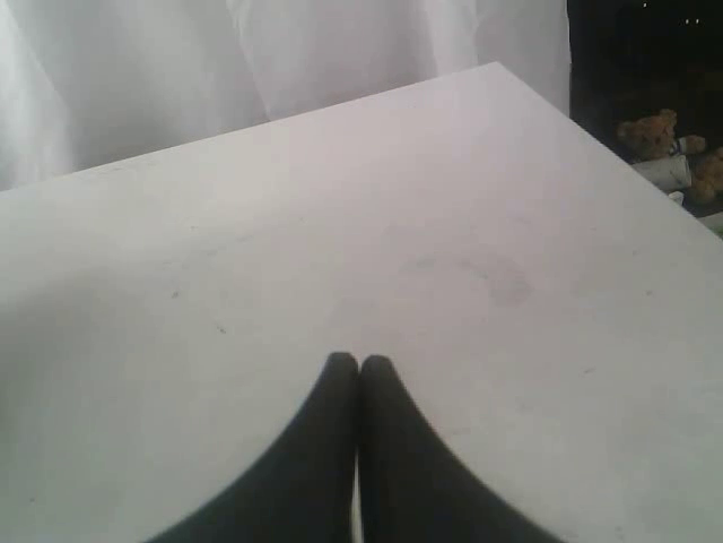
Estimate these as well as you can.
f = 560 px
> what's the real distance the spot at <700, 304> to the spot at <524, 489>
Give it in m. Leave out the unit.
0.159
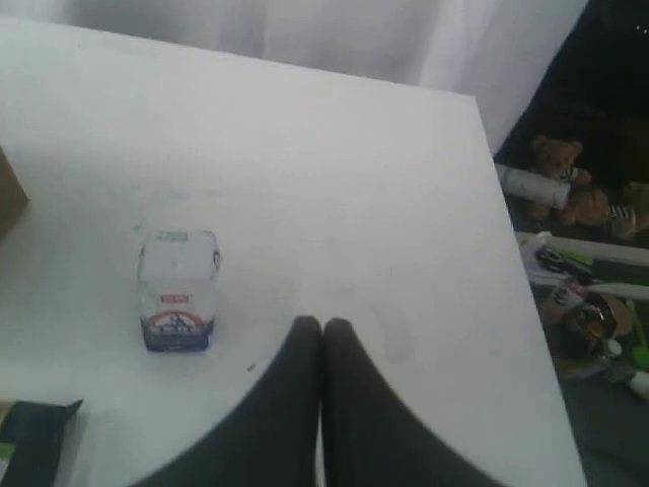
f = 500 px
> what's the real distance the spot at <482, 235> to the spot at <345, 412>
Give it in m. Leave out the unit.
0.477
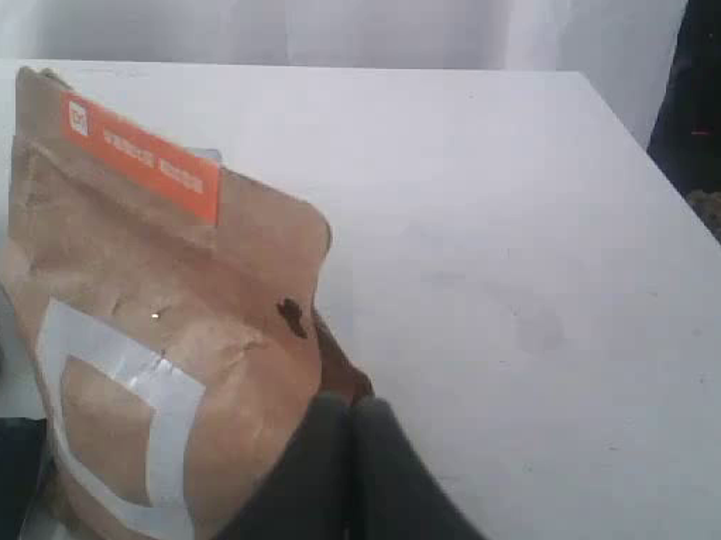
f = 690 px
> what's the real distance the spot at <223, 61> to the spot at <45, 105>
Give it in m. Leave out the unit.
0.578
